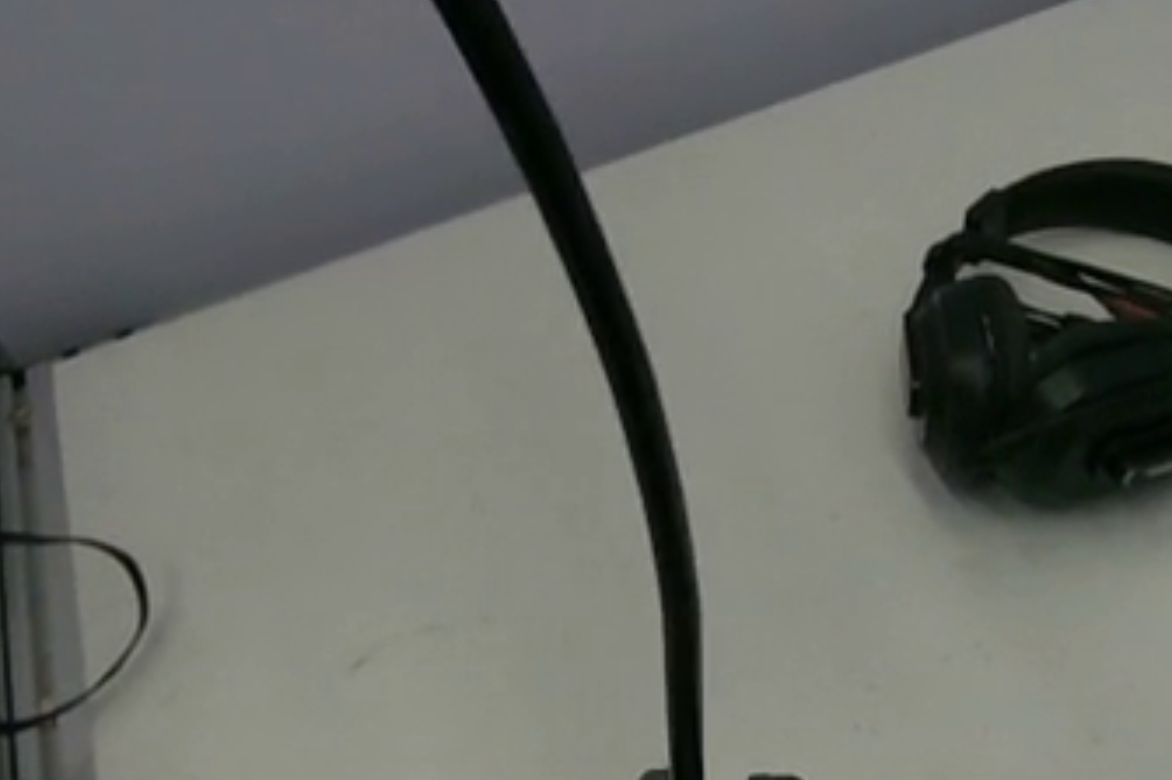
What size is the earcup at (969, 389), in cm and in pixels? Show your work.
Real size ≈ 8.4 cm
Edge pixels: (961, 279), (977, 482)
Size in the image = √((977 - 961)² + (482 - 279)²) = 204 px
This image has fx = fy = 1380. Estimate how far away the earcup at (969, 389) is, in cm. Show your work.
Distance from the camera = focal length · real size / size in the image = 1380 · 8.4 / 204 = 56.8 cm
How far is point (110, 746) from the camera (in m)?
0.565
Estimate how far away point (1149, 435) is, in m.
0.535
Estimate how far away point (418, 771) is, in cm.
53.9
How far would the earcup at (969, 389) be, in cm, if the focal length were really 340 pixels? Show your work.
Distance from the camera = focal length · real size / size in the image = 340 · 8.4 / 204 = 14.0 cm
